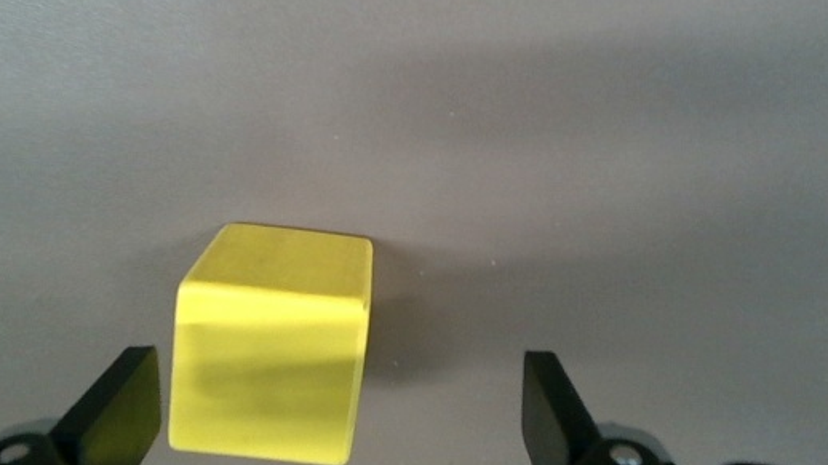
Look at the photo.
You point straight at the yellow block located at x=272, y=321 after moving 1.9 cm to the left and 1.4 cm up.
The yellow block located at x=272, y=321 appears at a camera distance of 15.9 cm.
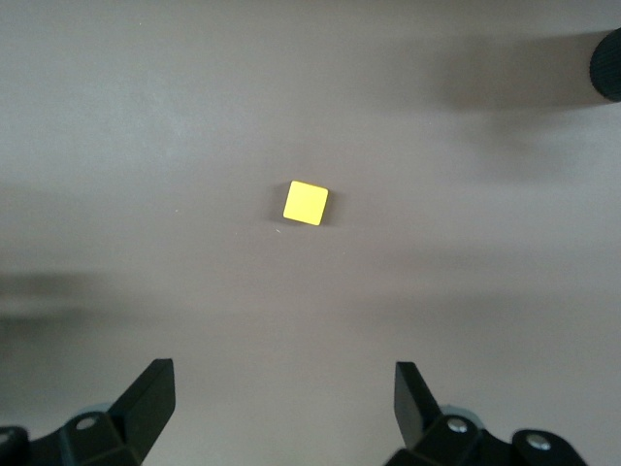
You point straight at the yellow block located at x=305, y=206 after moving 0.4 cm to the right and 5.8 cm up.
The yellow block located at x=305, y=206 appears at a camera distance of 49.7 cm.
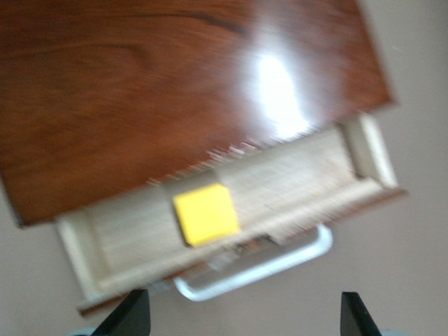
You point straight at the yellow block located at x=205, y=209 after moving 6.0 cm to the left and 0.5 cm up.
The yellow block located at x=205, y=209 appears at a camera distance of 36.4 cm.
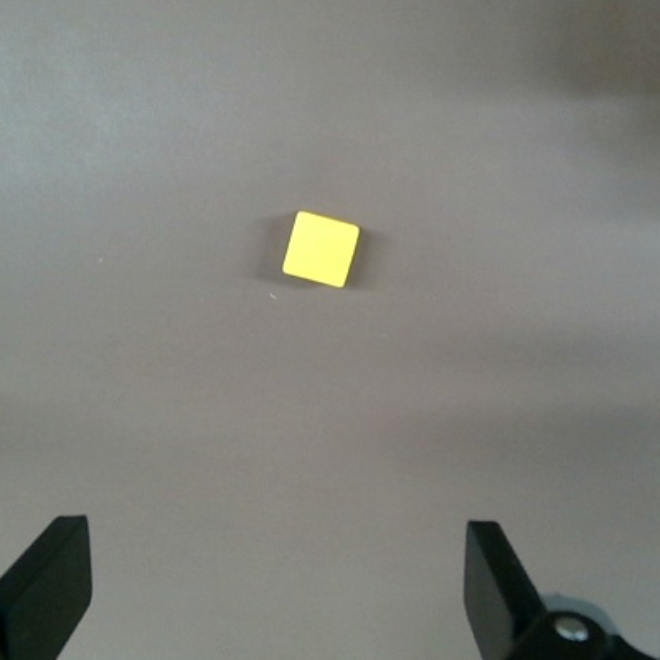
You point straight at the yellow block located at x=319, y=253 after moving 0.9 cm to the right and 6.0 cm up.
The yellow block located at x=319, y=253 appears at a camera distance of 49.7 cm.
